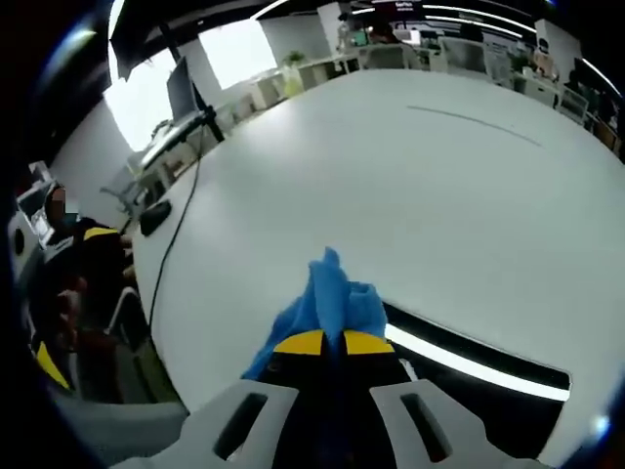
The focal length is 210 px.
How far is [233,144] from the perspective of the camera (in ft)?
1.512

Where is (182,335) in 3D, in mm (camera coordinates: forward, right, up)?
(163, -149, -102)

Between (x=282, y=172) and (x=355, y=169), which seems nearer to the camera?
(x=355, y=169)

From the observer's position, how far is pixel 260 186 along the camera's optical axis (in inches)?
11.05

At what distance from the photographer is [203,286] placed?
195mm

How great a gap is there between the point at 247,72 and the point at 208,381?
4710 millimetres

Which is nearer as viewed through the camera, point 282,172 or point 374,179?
point 374,179

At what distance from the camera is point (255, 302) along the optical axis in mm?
168

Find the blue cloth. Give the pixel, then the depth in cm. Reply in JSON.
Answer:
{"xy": [327, 298], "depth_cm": 11.5}

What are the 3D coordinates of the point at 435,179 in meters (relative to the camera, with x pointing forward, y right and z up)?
(0.201, 0.126, 0.068)

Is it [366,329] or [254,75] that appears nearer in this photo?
[366,329]

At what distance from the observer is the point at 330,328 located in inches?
4.05

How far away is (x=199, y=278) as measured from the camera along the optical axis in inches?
8.02

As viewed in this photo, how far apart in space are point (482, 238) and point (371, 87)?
0.598 meters

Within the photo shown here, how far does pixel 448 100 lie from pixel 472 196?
15.03 inches

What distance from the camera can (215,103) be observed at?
2887 millimetres

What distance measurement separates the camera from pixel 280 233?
211 millimetres

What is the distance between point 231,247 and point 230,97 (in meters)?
4.272

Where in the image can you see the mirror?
(488, 366)
